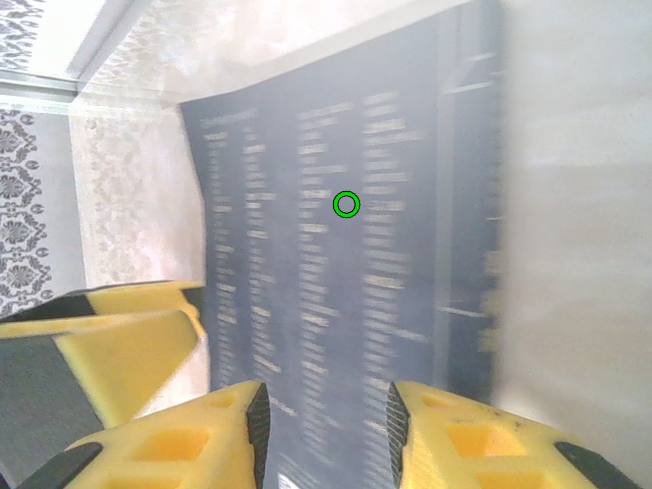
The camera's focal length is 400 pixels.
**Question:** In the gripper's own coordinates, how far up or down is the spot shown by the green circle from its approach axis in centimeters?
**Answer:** 3 centimeters up

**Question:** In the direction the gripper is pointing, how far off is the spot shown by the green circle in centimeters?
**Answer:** 5 centimeters

